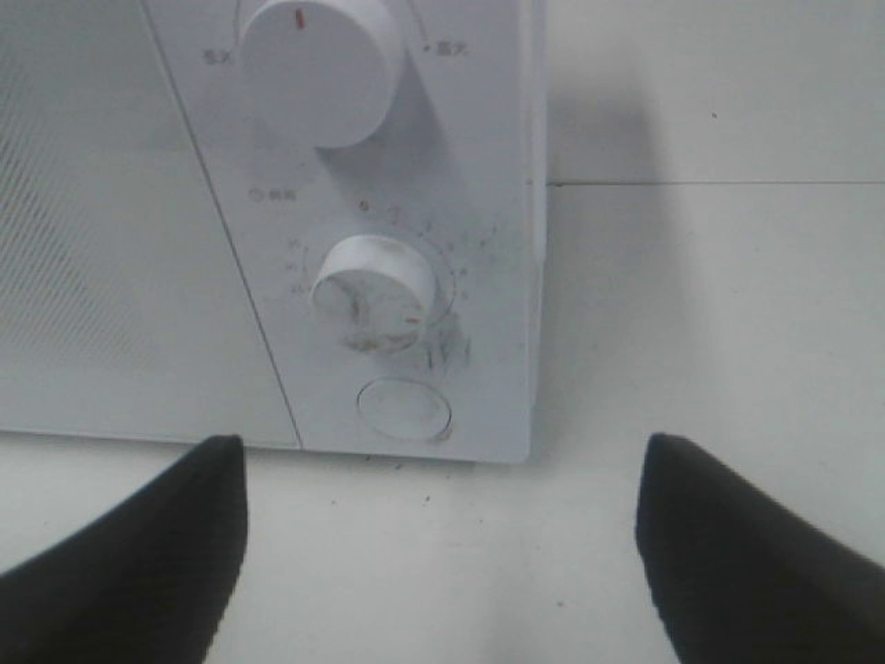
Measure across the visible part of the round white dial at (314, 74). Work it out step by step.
Actual size ≈ 3.7 cm
Edges: (244, 74), (400, 74)
Apparent size = 400 - 244 = 156 px
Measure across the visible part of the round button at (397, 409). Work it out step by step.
Actual size ≈ 3.5 cm
Edges: (358, 409), (450, 409)
Apparent size = 450 - 358 = 92 px
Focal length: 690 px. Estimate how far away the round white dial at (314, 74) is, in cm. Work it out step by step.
Depth = focal length * actual size / apparent size = 690 * 3.7 / 156 = 16.4 cm
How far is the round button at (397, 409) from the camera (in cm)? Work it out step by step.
Depth = focal length * actual size / apparent size = 690 * 3.5 / 92 = 26.2 cm
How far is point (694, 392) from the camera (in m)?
0.319
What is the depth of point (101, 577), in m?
0.074
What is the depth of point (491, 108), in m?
0.176
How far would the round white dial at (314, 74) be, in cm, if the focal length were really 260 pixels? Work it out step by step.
Depth = focal length * actual size / apparent size = 260 * 3.7 / 156 = 6.2 cm
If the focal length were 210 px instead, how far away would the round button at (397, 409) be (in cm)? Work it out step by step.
Depth = focal length * actual size / apparent size = 210 * 3.5 / 92 = 8.0 cm
